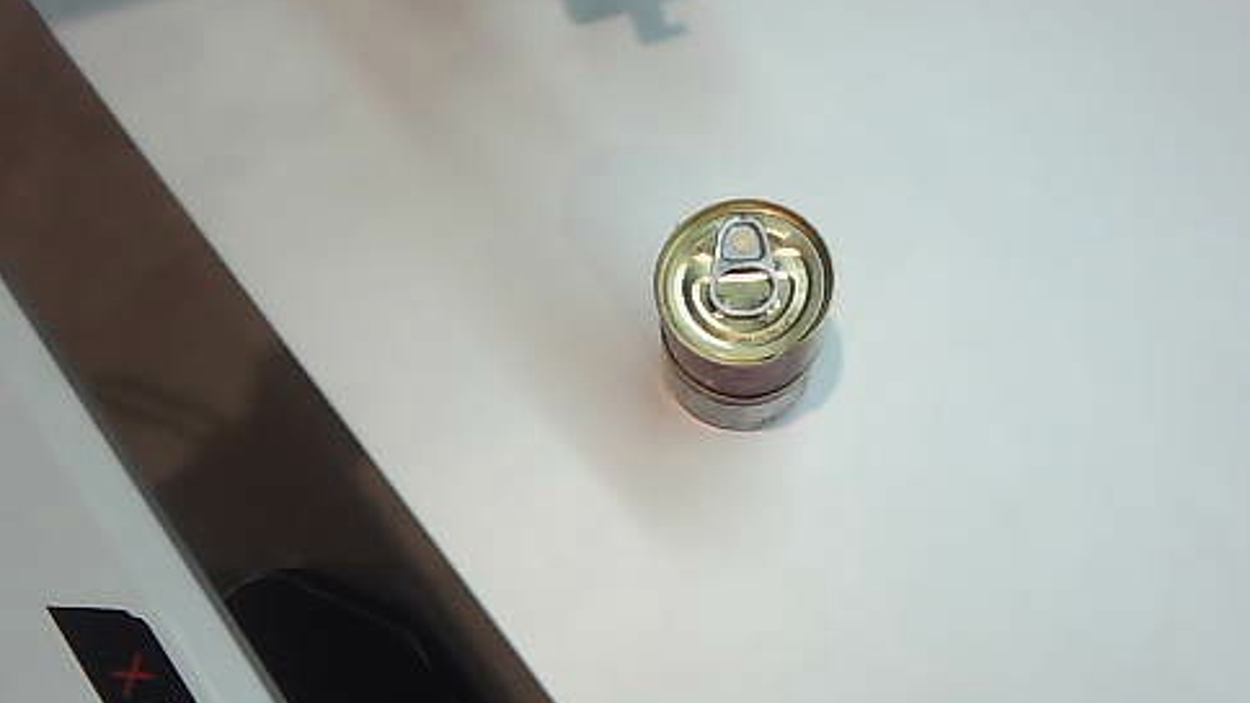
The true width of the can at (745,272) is 5.0cm.
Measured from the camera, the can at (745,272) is 36.0cm away.
